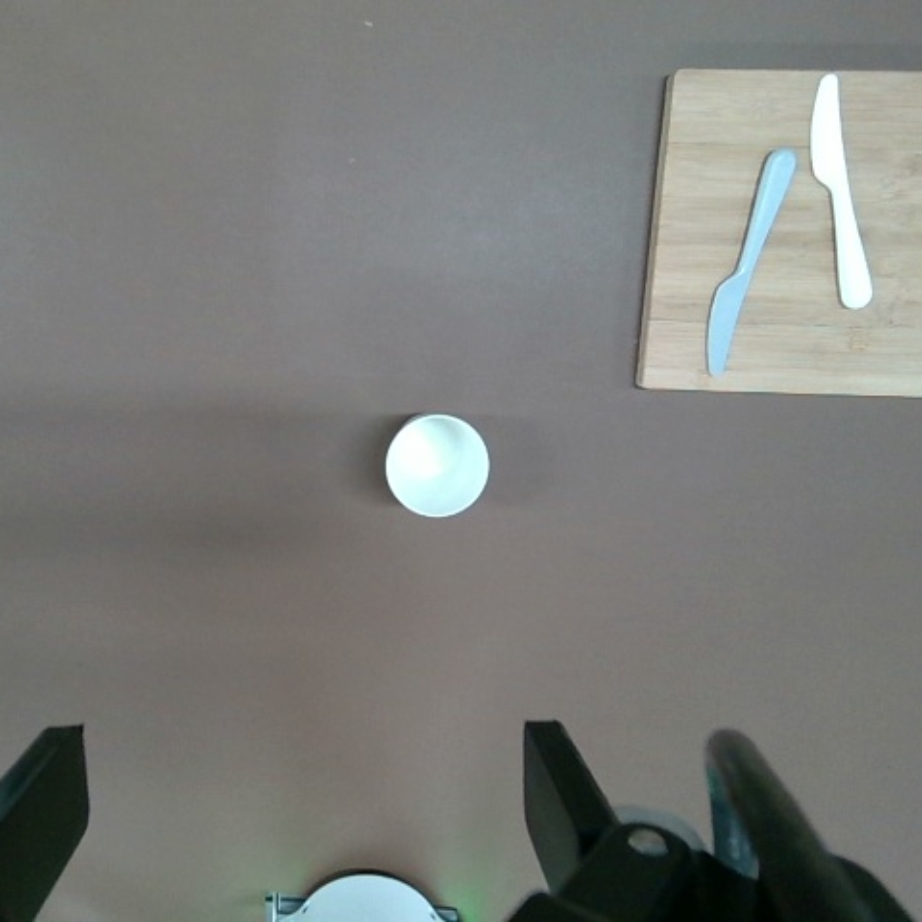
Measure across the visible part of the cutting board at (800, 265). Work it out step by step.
Physical size ~ 24.3 cm
Endpoints: (799, 392), (804, 72)
Size in pixels = sqrt((804 - 799)**2 + (392 - 72)**2) = 320 px
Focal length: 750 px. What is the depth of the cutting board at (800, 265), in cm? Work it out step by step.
Depth = focal length * physical size / size in pixels = 750 * 24.3 / 320 = 57.0 cm
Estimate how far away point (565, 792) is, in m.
0.119
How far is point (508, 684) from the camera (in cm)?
67.4
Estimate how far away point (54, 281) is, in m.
0.604
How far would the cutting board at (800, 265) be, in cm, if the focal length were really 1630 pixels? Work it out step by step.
Depth = focal length * physical size / size in pixels = 1630 * 24.3 / 320 = 123.8 cm
